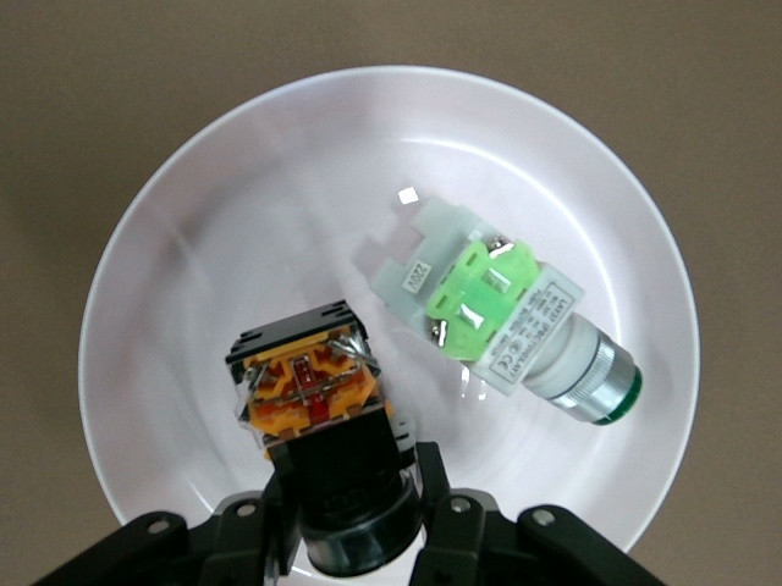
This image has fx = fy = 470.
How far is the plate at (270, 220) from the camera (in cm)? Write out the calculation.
Real span ≈ 17.5 cm
Edge pixels: (93, 284), (696, 317)
Span in pixels = √((696 - 93)² + (317 - 284)²) = 604 px
Distance from the camera = focal length · real span / span in pixels = 470 · 17.5 / 604 = 13.6 cm
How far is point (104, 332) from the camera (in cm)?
13.5
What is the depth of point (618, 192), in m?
0.139
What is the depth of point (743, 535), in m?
0.177
